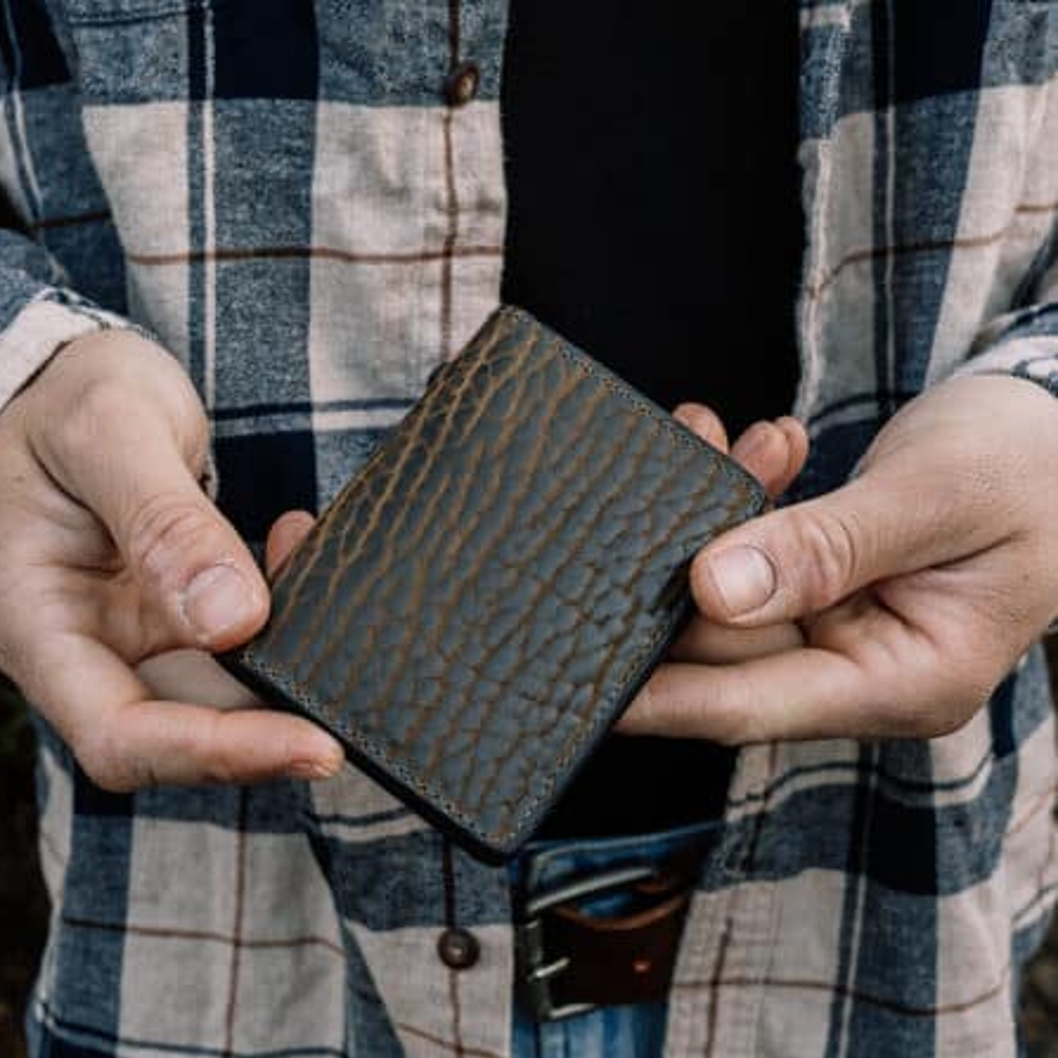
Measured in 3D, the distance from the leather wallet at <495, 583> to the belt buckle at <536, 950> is 13.3 cm.
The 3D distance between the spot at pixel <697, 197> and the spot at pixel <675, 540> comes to 10.9 cm.
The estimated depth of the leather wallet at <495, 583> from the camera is 54.4 cm.
